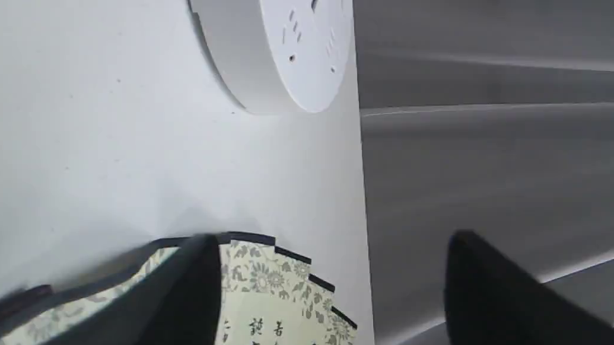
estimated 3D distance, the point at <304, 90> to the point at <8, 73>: 14.4 centimetres
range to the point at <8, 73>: 14.2 centimetres
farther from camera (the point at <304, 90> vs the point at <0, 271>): The point at <304, 90>
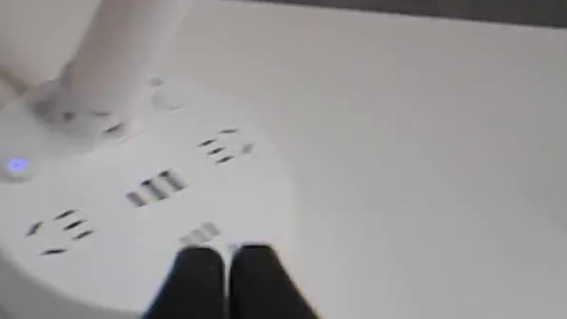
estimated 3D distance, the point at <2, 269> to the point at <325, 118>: 22.3 centimetres
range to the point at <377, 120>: 51.2 centimetres
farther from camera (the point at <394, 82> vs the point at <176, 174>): The point at <394, 82>
